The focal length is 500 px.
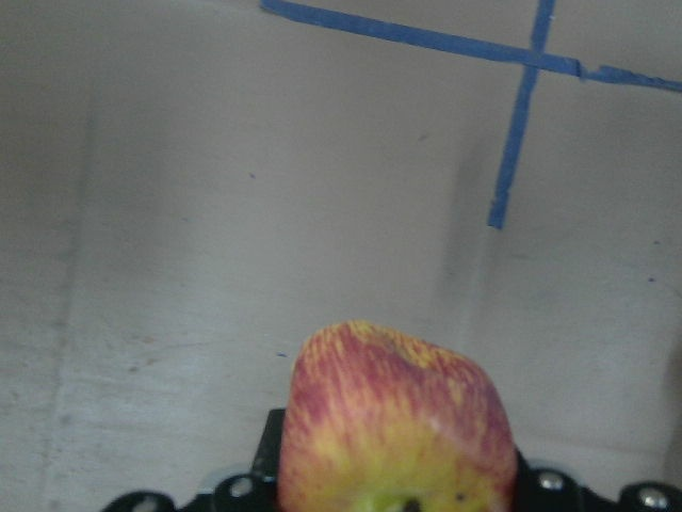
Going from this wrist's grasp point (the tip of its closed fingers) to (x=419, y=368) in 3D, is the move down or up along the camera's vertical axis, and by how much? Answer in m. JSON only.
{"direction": "up", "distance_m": 0.028}

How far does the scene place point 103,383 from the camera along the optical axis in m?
0.314

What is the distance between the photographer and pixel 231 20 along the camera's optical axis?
0.292m

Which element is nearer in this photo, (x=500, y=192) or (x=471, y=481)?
(x=471, y=481)

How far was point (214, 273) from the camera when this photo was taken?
0.309 meters

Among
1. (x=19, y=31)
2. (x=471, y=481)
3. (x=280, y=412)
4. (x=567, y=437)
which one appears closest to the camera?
(x=471, y=481)

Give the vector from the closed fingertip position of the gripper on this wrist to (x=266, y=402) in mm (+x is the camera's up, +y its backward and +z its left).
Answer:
(-36, -160, 61)

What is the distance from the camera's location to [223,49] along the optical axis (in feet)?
0.965

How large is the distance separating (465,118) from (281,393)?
0.208m

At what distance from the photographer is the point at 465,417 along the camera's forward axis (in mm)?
121

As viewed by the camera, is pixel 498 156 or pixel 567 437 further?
pixel 567 437

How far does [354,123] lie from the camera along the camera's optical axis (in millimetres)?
302

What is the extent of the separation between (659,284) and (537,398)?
10.8 centimetres

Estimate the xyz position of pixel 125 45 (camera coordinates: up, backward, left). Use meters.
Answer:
(0.126, -0.292, 0.128)

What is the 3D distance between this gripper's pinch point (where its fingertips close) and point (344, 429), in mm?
52

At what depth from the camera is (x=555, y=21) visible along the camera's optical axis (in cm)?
29.9

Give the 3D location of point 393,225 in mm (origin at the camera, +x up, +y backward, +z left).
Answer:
(20, -310, -32)

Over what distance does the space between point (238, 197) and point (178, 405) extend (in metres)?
0.139

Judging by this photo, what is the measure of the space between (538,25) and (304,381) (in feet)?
0.898

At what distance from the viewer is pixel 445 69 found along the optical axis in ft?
0.985

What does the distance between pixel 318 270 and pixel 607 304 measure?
0.622 feet

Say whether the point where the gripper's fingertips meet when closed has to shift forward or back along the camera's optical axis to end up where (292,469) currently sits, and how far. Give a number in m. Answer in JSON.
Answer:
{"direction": "back", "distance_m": 0.044}

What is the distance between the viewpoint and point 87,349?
0.311m

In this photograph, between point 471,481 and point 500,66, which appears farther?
point 500,66

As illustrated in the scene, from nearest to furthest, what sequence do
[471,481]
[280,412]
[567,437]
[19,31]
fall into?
[471,481] → [280,412] → [19,31] → [567,437]

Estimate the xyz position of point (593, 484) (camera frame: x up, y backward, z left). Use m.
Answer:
(-0.155, -0.336, -0.171)

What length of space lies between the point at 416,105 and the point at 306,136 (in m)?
0.070
